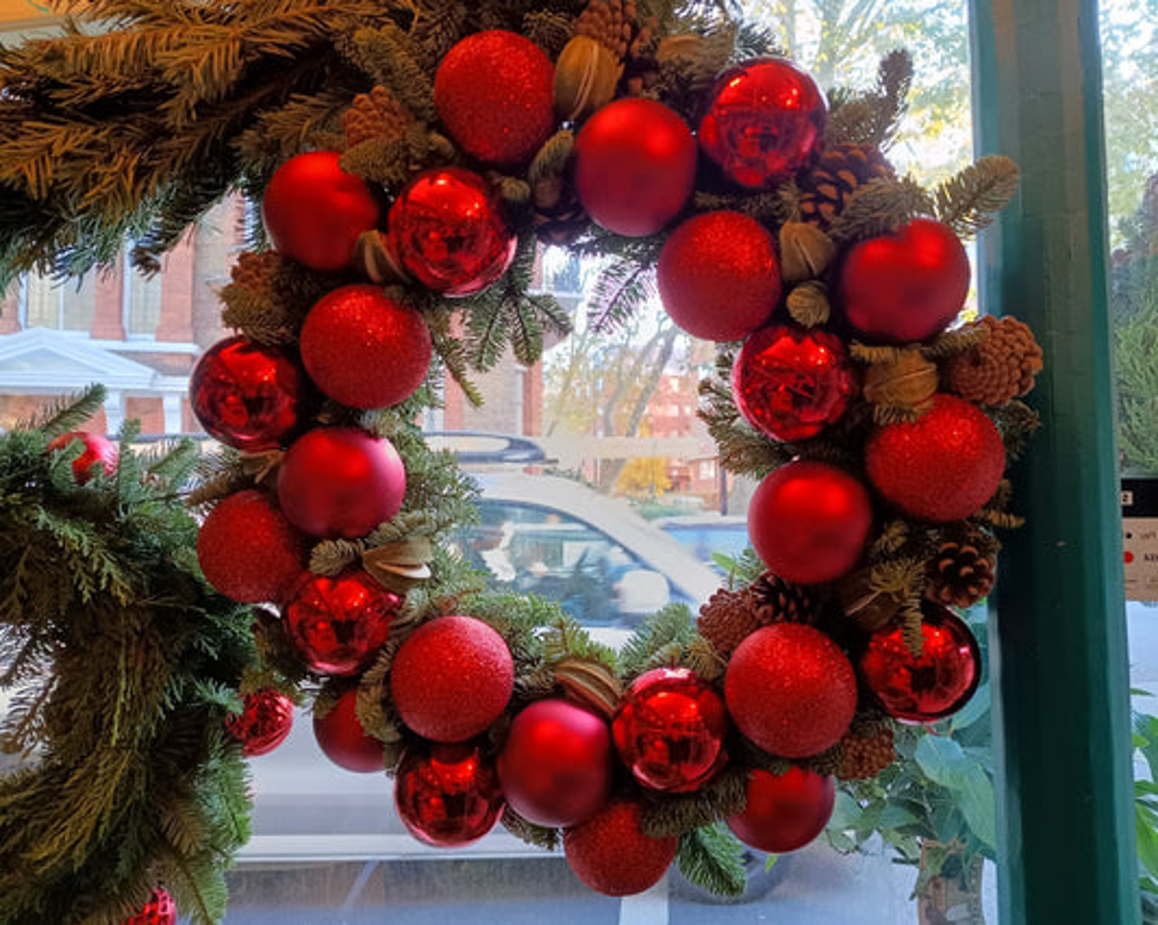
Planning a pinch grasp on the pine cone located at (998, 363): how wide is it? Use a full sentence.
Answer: Measured across, the pine cone located at (998, 363) comes to 5.1 centimeters.
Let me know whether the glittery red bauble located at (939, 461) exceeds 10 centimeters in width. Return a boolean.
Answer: false
